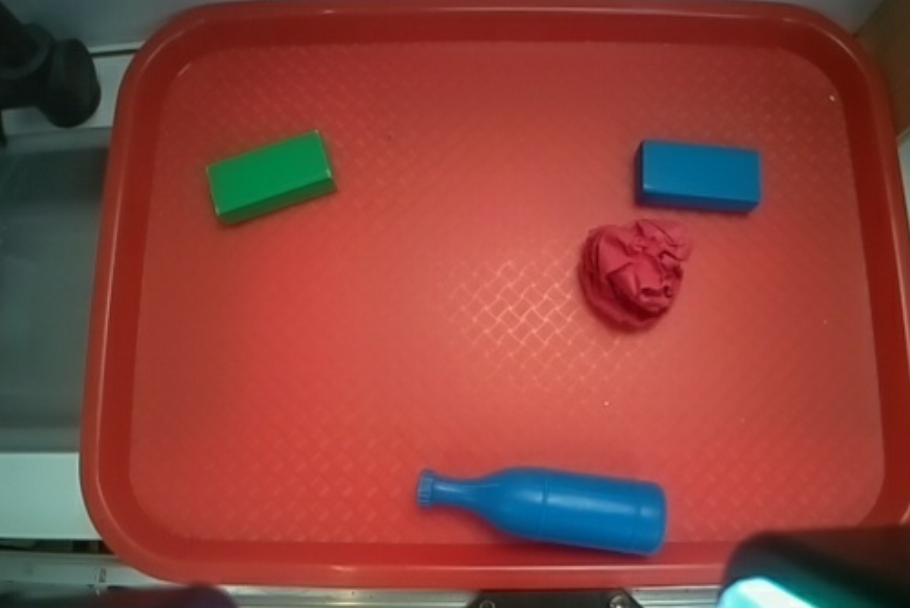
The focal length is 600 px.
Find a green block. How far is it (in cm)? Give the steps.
Location: (285, 172)
Edges: (214, 197), (327, 159)
Size in the image = √((327 − 214)² + (197 − 159)²) = 119 px
Actual size ≈ 6.1 cm
Distance from the camera = focal length × actual size ÷ size in the image = 600 × 6.1 ÷ 119 = 30.8 cm
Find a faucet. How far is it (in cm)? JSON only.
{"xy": [26, 70], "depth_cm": 27.5}
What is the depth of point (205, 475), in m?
0.291
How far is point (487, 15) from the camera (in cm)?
30.5
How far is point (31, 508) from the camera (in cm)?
30.0
